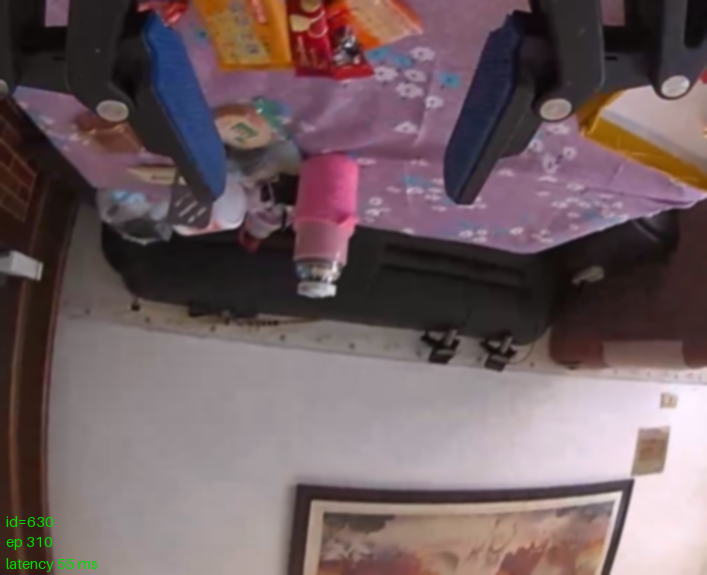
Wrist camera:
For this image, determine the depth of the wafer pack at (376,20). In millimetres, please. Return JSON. {"result_mm": 292}
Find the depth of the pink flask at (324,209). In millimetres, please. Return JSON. {"result_mm": 544}
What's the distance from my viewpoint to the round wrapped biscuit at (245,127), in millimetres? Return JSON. {"result_mm": 483}
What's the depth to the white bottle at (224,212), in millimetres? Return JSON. {"result_mm": 648}
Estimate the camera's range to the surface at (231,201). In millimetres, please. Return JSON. {"result_mm": 659}
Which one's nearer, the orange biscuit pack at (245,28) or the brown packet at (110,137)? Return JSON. {"result": "orange biscuit pack"}
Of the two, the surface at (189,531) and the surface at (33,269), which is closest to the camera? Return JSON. {"result": "surface at (33,269)"}
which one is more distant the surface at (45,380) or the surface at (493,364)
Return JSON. {"result": "surface at (493,364)"}
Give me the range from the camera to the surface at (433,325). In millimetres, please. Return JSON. {"result_mm": 1762}
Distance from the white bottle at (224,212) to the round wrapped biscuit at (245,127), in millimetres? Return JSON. {"result_mm": 194}
